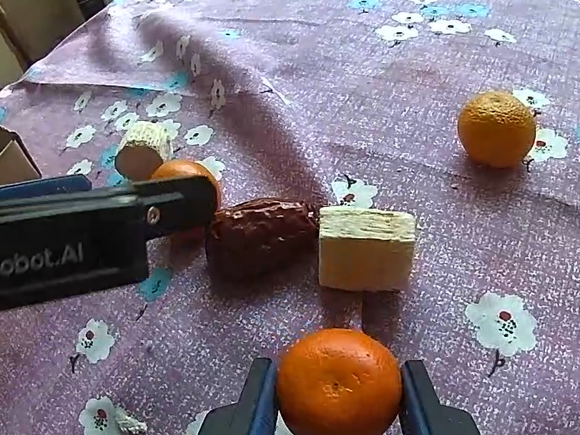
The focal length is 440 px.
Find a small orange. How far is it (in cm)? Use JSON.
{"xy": [338, 381], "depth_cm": 10.7}
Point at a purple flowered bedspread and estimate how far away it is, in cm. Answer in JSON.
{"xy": [310, 55], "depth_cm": 25.2}
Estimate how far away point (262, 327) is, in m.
0.16
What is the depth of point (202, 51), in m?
0.25
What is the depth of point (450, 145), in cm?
19.1
